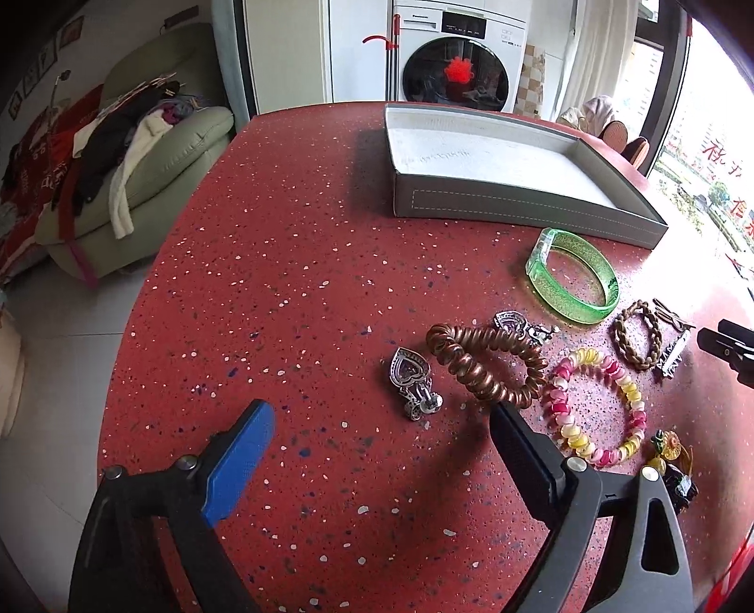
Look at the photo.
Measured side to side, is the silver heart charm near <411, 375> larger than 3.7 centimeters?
No
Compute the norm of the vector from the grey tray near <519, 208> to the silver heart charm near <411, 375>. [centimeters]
About 14.8 centimeters
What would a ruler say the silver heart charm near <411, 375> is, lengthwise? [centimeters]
About 3.3 centimeters
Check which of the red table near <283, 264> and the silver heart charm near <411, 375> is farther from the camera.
The red table
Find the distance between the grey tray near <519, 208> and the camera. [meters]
About 0.181 meters
